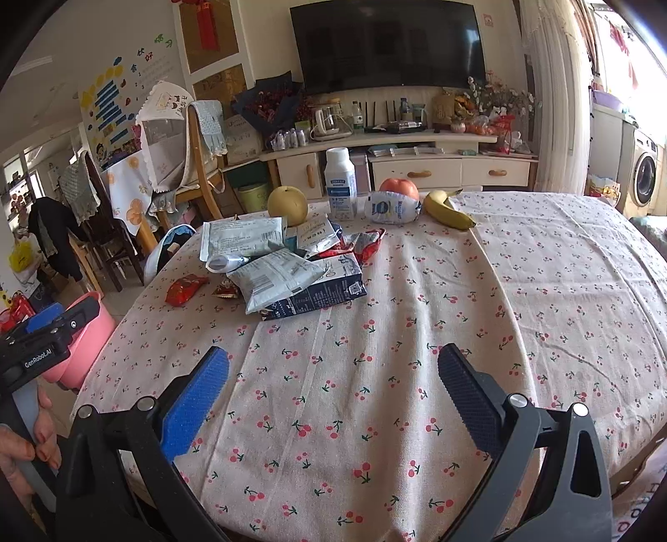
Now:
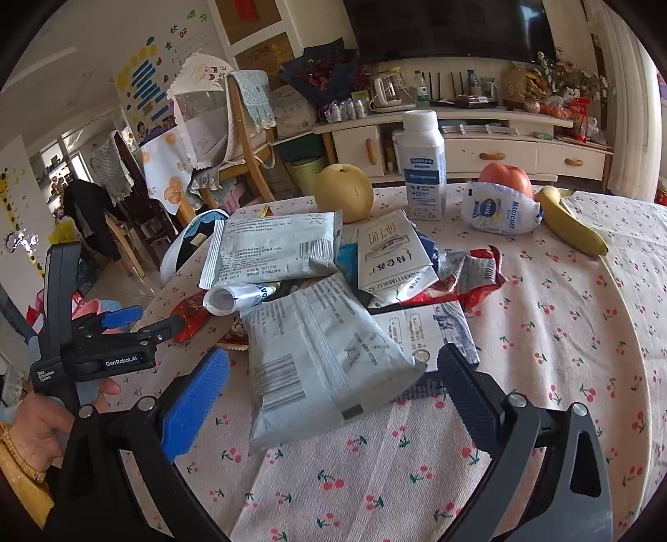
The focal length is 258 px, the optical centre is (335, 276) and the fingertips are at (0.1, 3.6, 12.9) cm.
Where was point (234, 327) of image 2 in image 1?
[223, 282]
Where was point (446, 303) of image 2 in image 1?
[346, 254]
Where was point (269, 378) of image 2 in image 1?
[255, 283]
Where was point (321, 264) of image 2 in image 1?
[275, 244]
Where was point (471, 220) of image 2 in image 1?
[371, 217]
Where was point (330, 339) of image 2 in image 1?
[284, 266]
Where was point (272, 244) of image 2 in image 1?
[244, 235]
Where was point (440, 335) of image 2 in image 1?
[341, 266]
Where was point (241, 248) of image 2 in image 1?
[224, 238]
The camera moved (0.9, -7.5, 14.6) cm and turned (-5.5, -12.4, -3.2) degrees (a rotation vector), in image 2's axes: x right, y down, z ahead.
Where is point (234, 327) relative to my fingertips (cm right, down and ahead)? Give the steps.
Match in image 1: (223, 282)
Lens distortion: small
Corrected for the turn = (223, 282) rotated by (5.5, 12.4, 3.2) degrees = (285, 253)
Disparity in y = 253 - 327 = -74 px
Pixels from centre = 253 - 276 = -23 px
Depth = (focal length · move down - pixels from centre · move ahead) / disparity = (258 · (-7.5) - (-23) · 14.6) / (-74) = (-1935 - (-335.8)) / (-74) = -1599.2 / (-74) = 21.6 cm
Right of the camera ≈ -9.1 cm
Down from the camera ≈ 4.6 cm
From the fingertips = (right, down, depth) - fingertips = (-9.1, 4.6, 21.6) - (0.1, 3.6, 12.9) = (-9.2, 1.0, 8.7) cm
Would closing now pinch that exact spot? no
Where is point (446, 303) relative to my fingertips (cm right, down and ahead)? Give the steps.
Match in image 1: (346, 254)
Lens distortion: small
Corrected for the turn = (346, 254) rotated by (5.5, 12.4, 3.2) degrees = (406, 230)
Disparity in y = 230 - 303 = -73 px
Pixels from centre = 230 - 276 = -46 px
Depth = (focal length · move down - pixels from centre · move ahead) / disparity = (258 · (-7.5) - (-46) · 14.6) / (-73) = (-1935 - (-671.6)) / (-73) = -1263.4 / (-73) = 17.3 cm
Right of the camera ≈ 8.1 cm
Down from the camera ≈ 2.0 cm
From the fingertips = (right, down, depth) - fingertips = (8.1, 2.0, 17.3) - (0.1, 3.6, 12.9) = (8.0, -1.6, 4.4) cm
Would closing now pinch that exact spot? no
